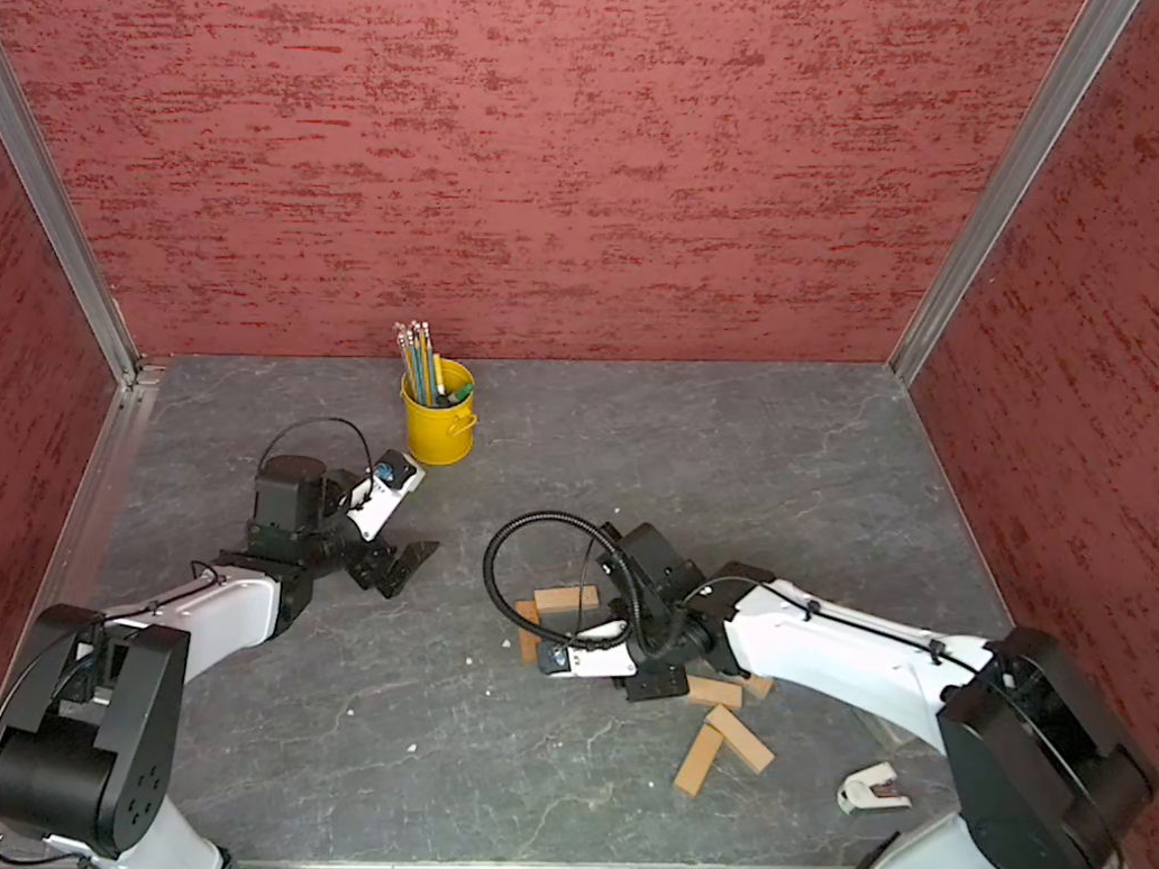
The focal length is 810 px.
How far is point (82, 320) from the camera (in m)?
1.166
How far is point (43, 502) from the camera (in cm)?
105.2
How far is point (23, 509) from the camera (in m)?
1.013
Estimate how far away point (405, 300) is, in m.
1.181
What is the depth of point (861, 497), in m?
1.099
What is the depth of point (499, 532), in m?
0.722
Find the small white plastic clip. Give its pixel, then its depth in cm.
(867, 788), 82.6 cm
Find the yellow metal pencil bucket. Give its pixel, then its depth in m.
(439, 438), 1.077 m
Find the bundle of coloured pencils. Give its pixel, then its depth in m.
(423, 366), 1.043 m
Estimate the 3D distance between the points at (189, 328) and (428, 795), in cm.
76.6
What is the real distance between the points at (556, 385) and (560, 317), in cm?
10.2
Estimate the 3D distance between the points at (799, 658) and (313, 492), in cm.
43.7
